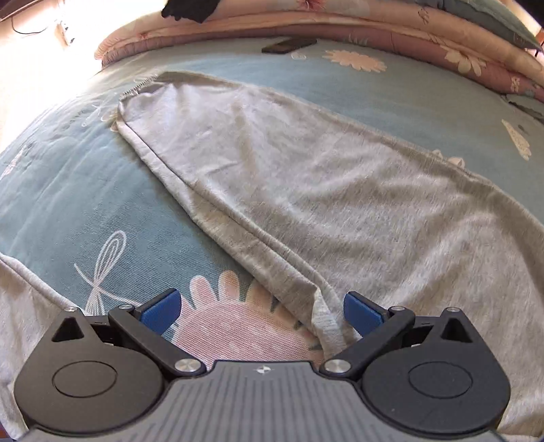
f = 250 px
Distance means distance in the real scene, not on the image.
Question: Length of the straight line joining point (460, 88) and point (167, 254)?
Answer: 67.2 cm

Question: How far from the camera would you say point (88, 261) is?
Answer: 20.0 cm

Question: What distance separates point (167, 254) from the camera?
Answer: 20.0 cm

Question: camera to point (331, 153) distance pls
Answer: 25.4 cm

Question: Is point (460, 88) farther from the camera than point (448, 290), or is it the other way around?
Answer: Point (460, 88)

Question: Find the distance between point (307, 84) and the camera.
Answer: 35.4 cm

